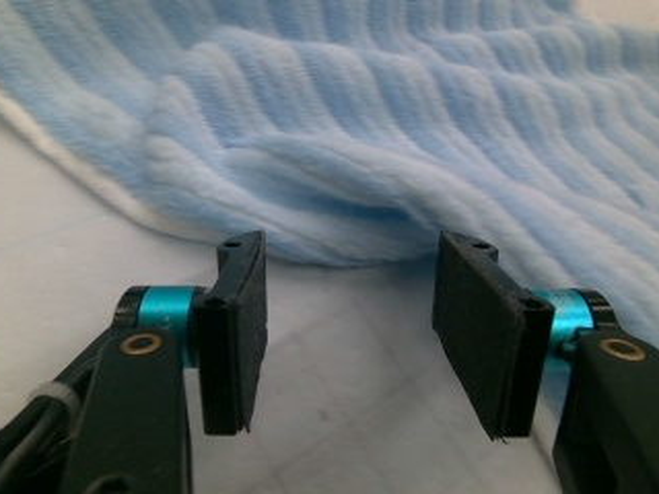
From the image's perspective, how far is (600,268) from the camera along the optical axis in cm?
12.5

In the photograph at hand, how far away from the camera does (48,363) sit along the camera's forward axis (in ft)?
0.326

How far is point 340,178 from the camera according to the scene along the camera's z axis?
108 mm

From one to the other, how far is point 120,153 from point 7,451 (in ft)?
0.332

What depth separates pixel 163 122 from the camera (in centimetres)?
13.3

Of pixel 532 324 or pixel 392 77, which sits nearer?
pixel 532 324

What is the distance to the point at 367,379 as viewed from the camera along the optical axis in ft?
0.373

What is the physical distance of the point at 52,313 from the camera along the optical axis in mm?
105

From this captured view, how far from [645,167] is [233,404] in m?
0.185

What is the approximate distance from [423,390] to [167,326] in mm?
70

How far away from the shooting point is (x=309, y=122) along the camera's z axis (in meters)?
0.143

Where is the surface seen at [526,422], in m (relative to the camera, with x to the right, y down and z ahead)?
(0.033, 0.029, 0.076)

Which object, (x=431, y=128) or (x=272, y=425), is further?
(x=431, y=128)

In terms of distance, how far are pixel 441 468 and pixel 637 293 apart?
0.236 ft

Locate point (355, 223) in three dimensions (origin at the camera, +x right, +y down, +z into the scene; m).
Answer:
(0.007, -0.006, 0.117)

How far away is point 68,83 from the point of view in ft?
0.463

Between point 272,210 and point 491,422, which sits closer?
point 491,422
